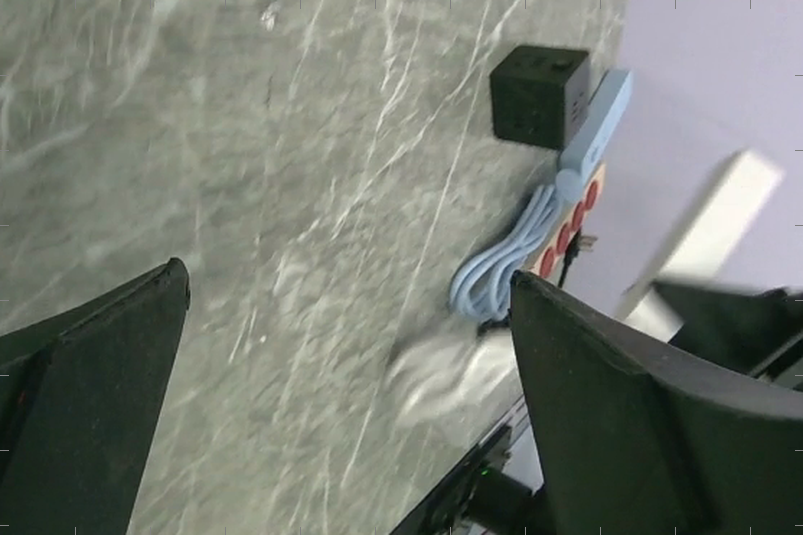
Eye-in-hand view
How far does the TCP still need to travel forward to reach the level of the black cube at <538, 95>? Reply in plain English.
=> 0.254 m more.
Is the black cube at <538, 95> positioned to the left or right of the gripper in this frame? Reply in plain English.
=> For the black cube at <538, 95>, it's right.
